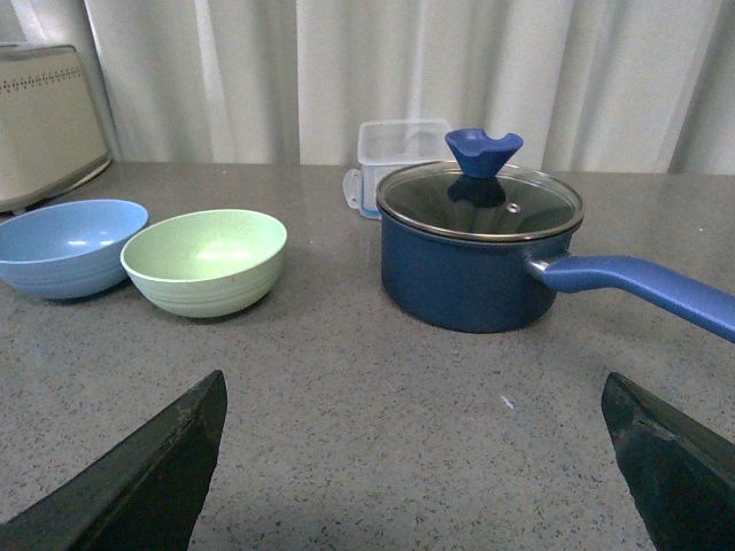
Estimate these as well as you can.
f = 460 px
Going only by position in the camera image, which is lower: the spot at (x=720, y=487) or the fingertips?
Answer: The spot at (x=720, y=487)
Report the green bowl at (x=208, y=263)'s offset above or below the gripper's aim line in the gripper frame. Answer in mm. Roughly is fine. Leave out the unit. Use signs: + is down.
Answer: 138
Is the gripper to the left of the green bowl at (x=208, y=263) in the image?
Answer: No
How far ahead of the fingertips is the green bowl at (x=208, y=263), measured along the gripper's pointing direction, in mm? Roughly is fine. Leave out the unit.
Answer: 316
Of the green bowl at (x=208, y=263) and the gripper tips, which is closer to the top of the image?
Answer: The green bowl at (x=208, y=263)
